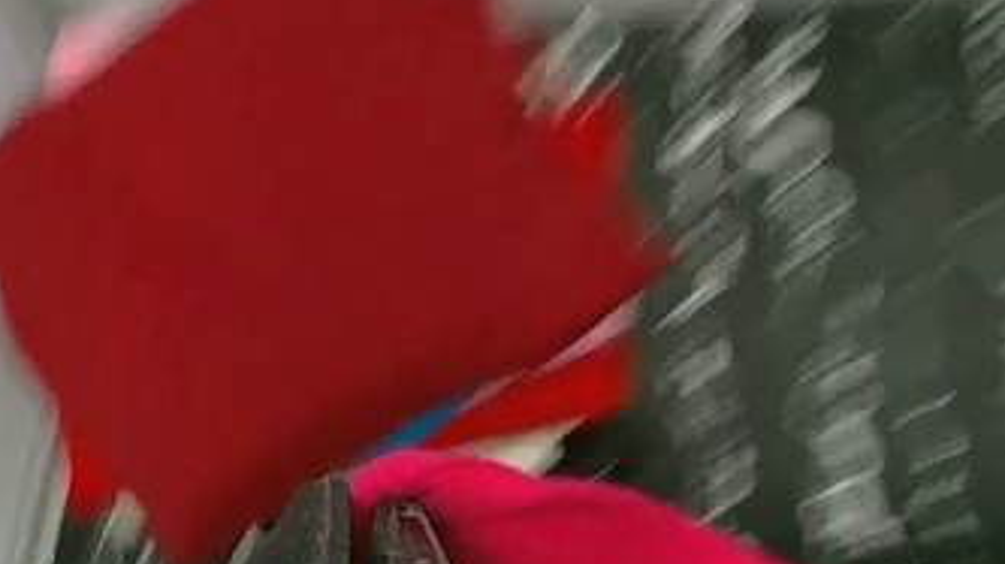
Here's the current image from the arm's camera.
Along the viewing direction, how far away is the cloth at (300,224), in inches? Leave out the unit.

17.3

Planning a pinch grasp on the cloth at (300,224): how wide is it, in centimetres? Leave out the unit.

21.6

